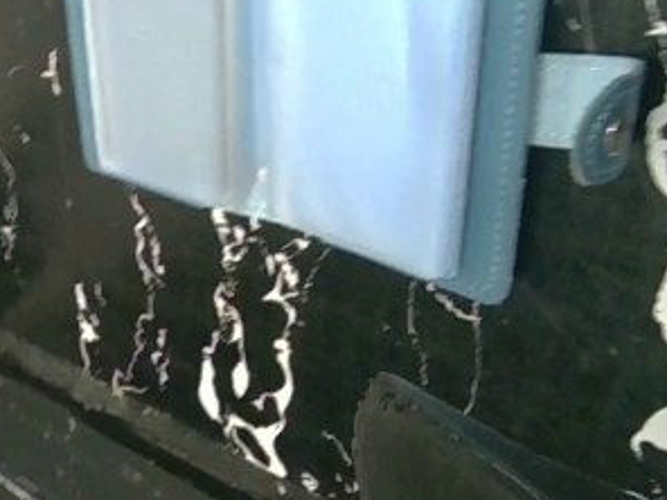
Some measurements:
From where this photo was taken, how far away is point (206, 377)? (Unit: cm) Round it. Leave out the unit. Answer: 36
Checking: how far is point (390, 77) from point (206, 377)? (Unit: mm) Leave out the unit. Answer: 150
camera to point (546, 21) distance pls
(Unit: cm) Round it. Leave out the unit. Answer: 24
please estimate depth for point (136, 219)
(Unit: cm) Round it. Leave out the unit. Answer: 34
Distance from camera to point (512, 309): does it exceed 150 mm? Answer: Yep
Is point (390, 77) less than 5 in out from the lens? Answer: Nope
